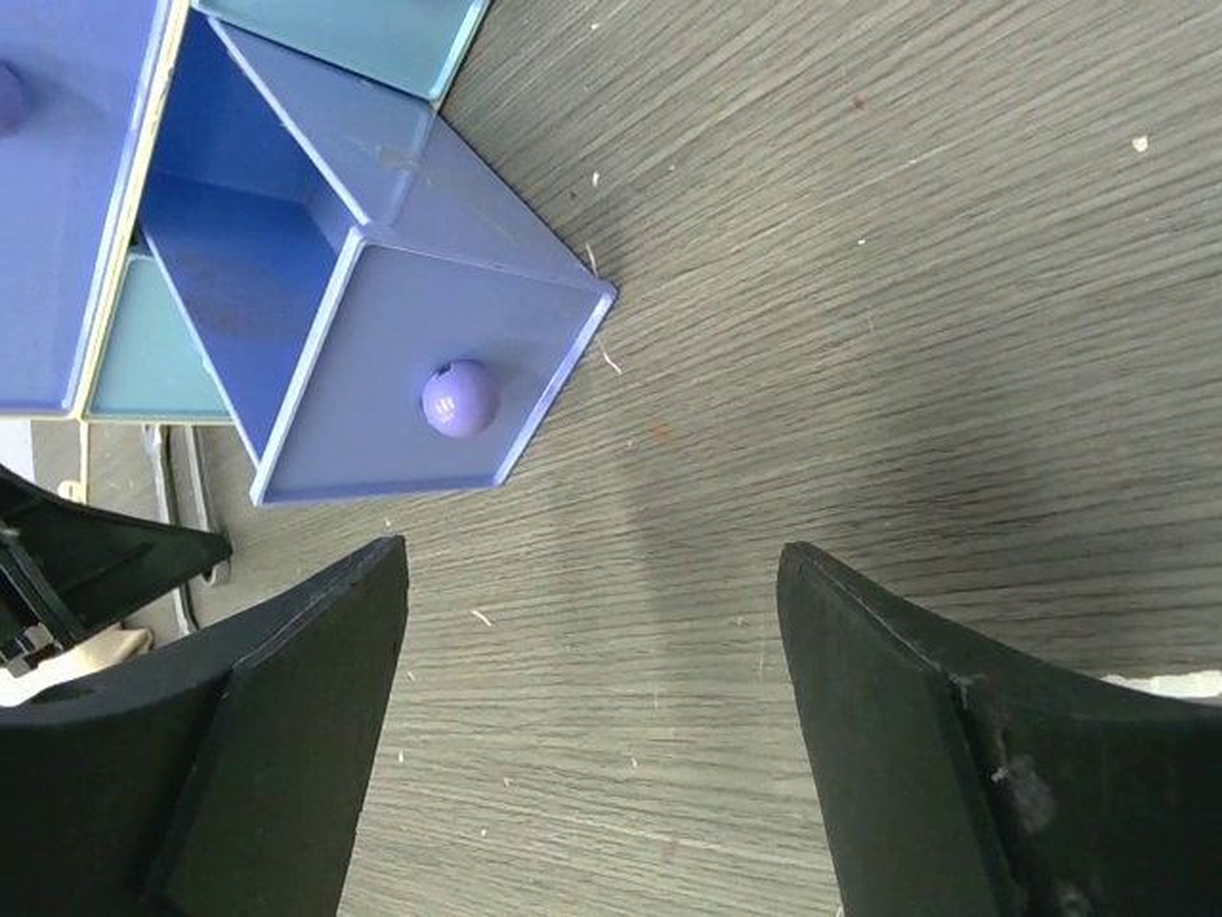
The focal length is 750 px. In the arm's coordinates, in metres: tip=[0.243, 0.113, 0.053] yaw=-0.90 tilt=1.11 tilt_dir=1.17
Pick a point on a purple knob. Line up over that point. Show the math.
Purple knob: pixel (461, 400)
Spot straight below the gripper: (712, 546)
Offset right in the picture ≈ -0.043 m
Offset up in the picture ≈ 0.034 m
Picture right, in the arm's axes = (cos(yaw), sin(yaw)) = (cos(-0.90), sin(-0.90)) = (0.622, -0.783)
Picture up, in the arm's axes = (-sin(yaw), cos(yaw)) = (0.783, 0.622)
Move = offset right × picture right + offset up × picture up = -0.043 × (0.622, -0.783) + 0.034 × (0.783, 0.622) = (0.000, 0.055) m
New position = tip + move = (0.243, 0.113) + (0.000, 0.055) = (0.243, 0.168) m
Distance to move = √(0.000² + 0.055²) = 0.055 m
Lined up before the move (within 0.02 m)? 0.055 ≥ 0.02, so no
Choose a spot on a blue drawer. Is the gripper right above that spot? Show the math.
Blue drawer: pixel (358, 272)
Spot straight below the gripper: (712, 546)
Offset right in the picture ≈ -0.030 m
Offset up in the picture ≈ 0.056 m
Picture right, in the arm's axes = (cos(yaw), sin(yaw)) = (cos(-0.90), sin(-0.90)) = (0.622, -0.783)
Picture up, in the arm's axes = (-sin(yaw), cos(yaw)) = (0.783, 0.622)
Move = offset right × picture right + offset up × picture up = -0.030 × (0.622, -0.783) + 0.056 × (0.783, 0.622) = (0.025, 0.058) m
New position = tip + move = (0.243, 0.113) + (0.025, 0.058) = (0.268, 0.171) m
Distance to move = √(0.025² + 0.058²) = 0.063 m
Lined up (within 0.02 m)? 0.063 ≥ 0.02, so no
